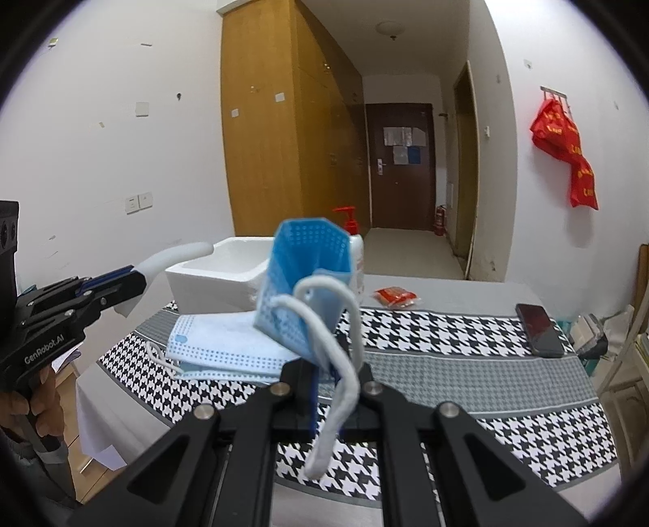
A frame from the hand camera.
**Question:** What's the camera's distance to the surface at (147, 150)? Answer in cm. A rough figure will do.
**Answer:** 95 cm

**Question:** Compute the depth of the surface at (181, 392) in camera coordinates. Answer in cm. A rough figure will do.
**Answer:** 31 cm

**Question:** What's the distance to the surface at (227, 287) from the camera position? Answer in cm. A rough figure will do.
**Answer:** 29 cm

**Question:** Is the surface at (338, 398) less than 14 cm from the camera? (Y/N)
**Answer:** Y

